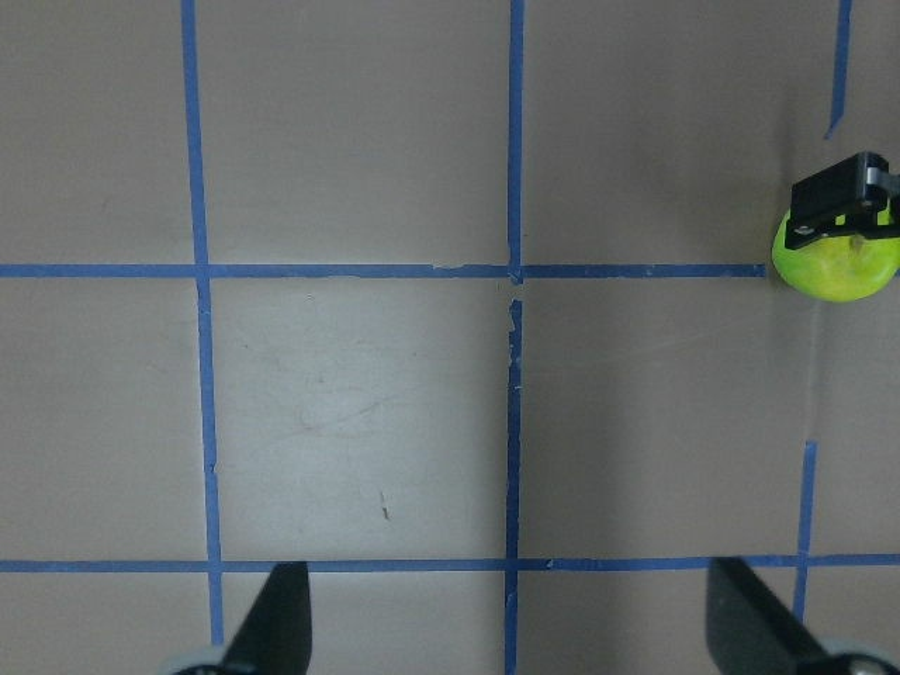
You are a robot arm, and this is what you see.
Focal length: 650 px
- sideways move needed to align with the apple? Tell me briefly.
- Roughly 24.5 cm to the right for the apple.
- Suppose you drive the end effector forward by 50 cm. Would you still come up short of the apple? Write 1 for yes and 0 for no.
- 0
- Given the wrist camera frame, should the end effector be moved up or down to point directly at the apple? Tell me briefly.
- Up, as the camera sees it.
